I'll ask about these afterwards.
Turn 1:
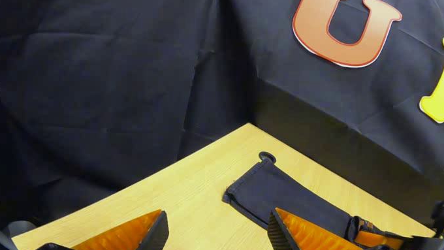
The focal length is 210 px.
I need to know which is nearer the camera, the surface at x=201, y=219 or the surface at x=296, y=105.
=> Should be the surface at x=201, y=219.
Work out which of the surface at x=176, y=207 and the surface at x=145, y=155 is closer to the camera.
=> The surface at x=176, y=207 is closer.
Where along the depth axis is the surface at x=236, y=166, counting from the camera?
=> It's about 50 centimetres away.
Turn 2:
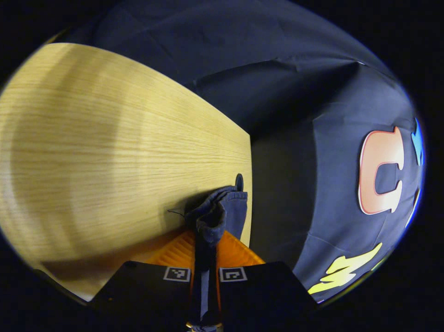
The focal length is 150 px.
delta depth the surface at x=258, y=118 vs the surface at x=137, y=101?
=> Approximately 32 centimetres.
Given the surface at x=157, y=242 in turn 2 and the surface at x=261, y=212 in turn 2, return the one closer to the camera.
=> The surface at x=157, y=242 in turn 2 is closer.
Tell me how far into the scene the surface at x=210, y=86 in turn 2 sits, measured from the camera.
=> Roughly 44 centimetres.
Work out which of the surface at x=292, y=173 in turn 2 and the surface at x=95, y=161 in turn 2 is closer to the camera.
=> The surface at x=95, y=161 in turn 2 is nearer.
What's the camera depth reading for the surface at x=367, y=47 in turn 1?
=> About 44 centimetres from the camera.
